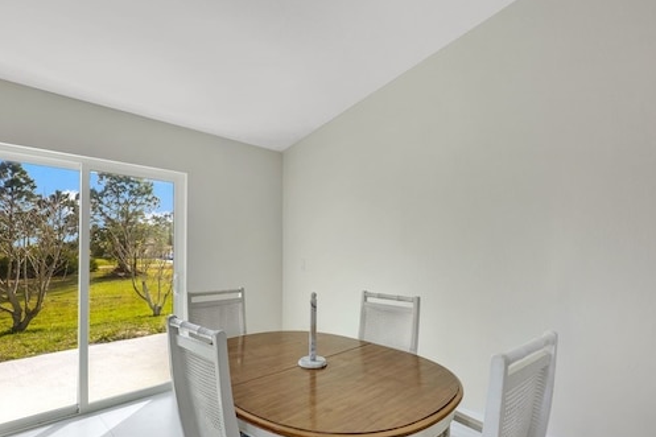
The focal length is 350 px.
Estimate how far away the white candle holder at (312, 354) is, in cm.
175.0
